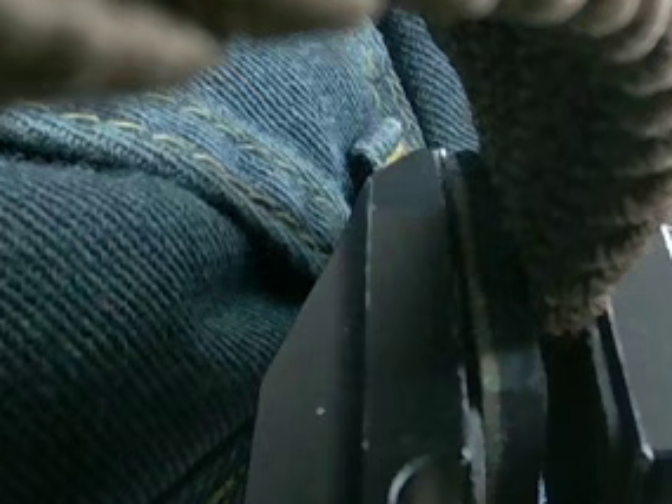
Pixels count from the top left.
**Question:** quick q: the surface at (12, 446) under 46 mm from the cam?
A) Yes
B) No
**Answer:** B)

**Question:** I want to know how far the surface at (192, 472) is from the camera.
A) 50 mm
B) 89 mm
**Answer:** B)

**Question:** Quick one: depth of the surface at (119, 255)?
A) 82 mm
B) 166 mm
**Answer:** A)

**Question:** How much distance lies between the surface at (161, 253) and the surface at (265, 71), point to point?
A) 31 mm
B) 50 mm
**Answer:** A)

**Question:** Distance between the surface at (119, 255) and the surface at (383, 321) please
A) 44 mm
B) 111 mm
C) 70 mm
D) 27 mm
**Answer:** D)

